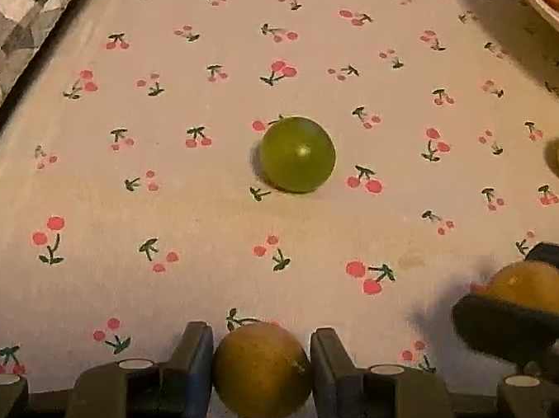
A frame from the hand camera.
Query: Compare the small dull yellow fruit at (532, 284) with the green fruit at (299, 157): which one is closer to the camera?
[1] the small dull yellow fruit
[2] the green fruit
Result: [1]
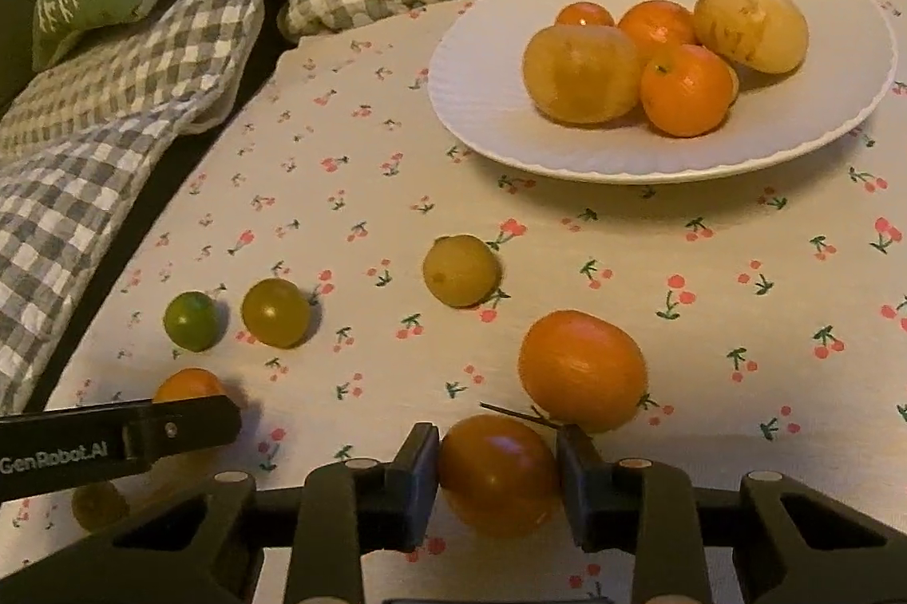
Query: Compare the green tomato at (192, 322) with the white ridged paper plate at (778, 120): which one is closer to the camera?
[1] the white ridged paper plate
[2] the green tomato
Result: [1]
